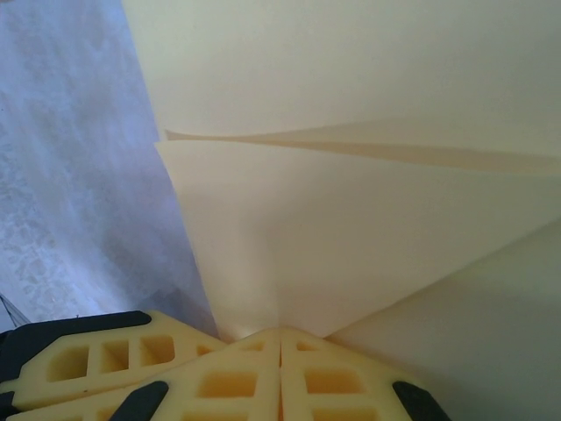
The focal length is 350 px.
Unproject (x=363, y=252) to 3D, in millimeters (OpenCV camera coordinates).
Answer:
(16, 7, 67)

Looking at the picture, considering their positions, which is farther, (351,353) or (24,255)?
(24,255)

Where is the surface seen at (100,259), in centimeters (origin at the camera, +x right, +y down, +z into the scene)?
(-8.8, 2.2, 16.8)

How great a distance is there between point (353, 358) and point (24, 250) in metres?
0.310

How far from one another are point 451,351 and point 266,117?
0.183 feet

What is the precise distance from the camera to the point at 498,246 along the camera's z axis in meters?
0.051

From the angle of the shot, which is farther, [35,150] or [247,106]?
[35,150]

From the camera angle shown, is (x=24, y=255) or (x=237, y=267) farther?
(x=24, y=255)

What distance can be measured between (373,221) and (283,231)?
2.3 centimetres

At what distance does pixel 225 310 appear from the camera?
0.348 ft

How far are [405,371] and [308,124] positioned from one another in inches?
2.10

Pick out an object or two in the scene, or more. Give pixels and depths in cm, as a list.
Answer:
- paper (368,228): 6.5 cm

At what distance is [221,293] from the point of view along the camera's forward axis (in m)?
0.104

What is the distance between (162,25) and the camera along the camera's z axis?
7.8 centimetres

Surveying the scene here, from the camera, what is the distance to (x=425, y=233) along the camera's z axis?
2.27 inches

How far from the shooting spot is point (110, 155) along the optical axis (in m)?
0.120

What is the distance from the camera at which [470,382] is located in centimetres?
6.2

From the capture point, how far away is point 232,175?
82 mm
